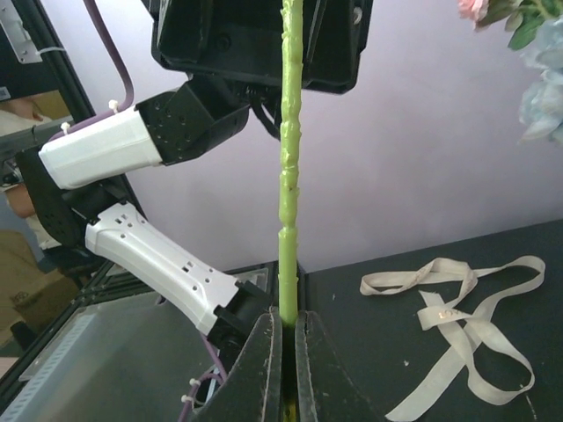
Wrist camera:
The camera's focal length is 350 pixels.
At what distance from the camera does point (205, 112) appear? 25.5cm
is point (321, 370) nearer to camera compared to point (344, 58) yes
How far does point (437, 258) lie from the point of view of this shot? 61.7cm
